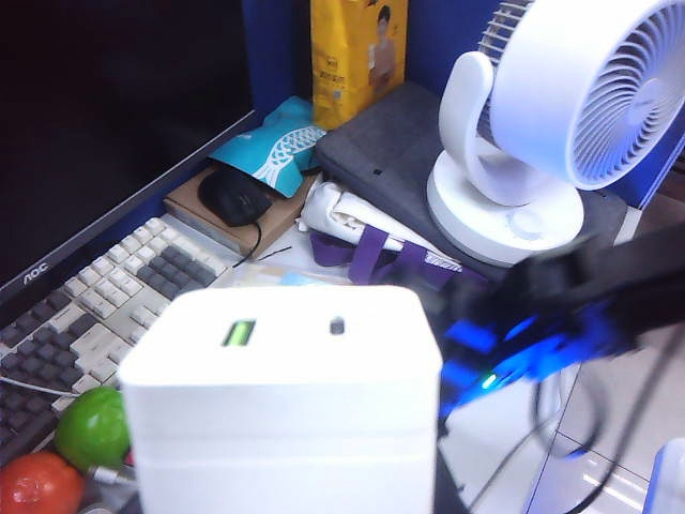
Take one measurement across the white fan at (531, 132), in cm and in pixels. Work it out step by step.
Physical size: about 23.9 cm
Edge pixels: (440, 132), (664, 132)
Apparent size = 664 - 440 = 224 px
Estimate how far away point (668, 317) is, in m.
0.274
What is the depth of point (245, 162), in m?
0.725
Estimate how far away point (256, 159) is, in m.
0.727
